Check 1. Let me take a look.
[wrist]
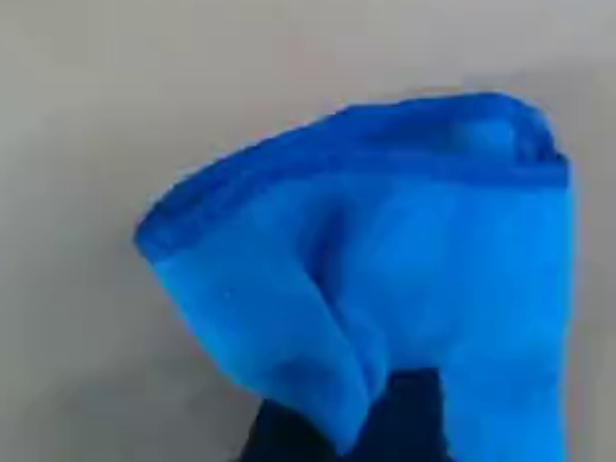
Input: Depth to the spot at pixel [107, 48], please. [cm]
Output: 19.3 cm
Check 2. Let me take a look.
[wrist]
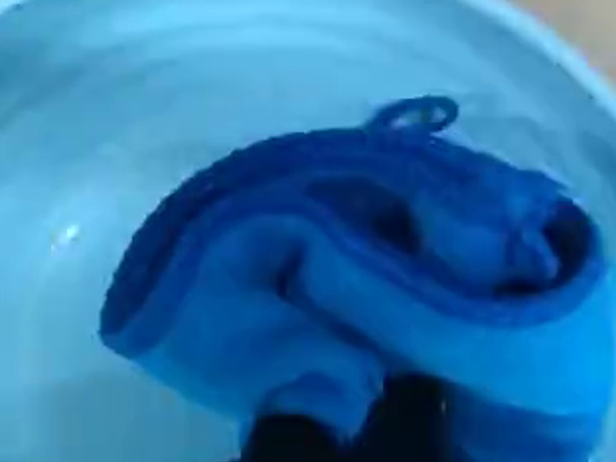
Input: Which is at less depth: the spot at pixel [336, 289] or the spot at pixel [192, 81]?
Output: the spot at pixel [336, 289]
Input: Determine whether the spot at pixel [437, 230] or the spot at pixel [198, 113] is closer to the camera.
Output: the spot at pixel [437, 230]
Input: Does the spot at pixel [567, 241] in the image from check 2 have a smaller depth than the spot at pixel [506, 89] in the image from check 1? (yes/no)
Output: yes
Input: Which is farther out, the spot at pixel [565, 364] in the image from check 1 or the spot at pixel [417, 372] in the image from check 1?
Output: the spot at pixel [565, 364] in the image from check 1
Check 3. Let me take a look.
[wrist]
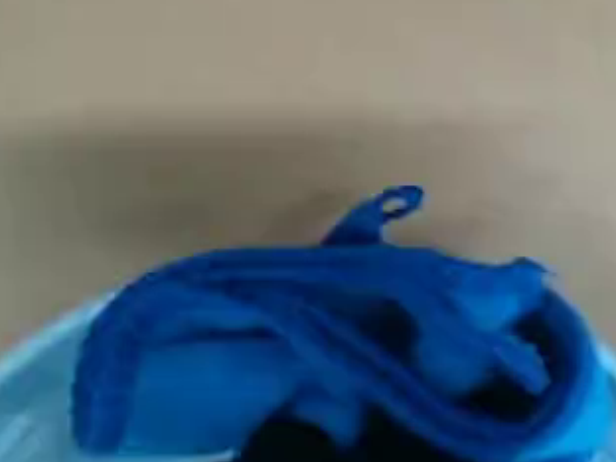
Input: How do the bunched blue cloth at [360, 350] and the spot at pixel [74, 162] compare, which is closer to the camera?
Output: the bunched blue cloth at [360, 350]
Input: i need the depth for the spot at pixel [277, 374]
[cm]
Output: 14.4 cm
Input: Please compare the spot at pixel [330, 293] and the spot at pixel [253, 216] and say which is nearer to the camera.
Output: the spot at pixel [330, 293]
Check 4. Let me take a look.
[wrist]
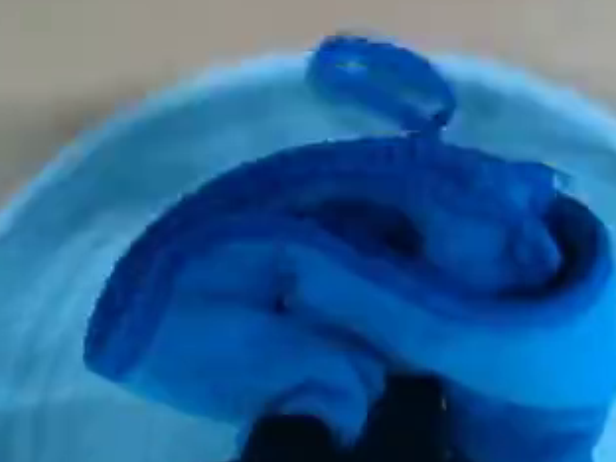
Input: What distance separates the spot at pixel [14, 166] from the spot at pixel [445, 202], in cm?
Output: 10.6 cm
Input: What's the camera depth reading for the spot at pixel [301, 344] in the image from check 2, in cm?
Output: 14.3 cm
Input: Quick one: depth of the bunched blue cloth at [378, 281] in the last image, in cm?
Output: 14.0 cm
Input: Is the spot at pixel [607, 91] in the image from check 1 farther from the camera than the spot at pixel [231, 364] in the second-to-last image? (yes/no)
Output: yes
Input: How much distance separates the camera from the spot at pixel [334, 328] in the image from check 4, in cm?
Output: 14.3 cm
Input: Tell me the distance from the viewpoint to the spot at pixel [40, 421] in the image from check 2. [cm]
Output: 18.7 cm
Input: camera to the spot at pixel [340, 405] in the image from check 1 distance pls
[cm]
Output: 13.3 cm
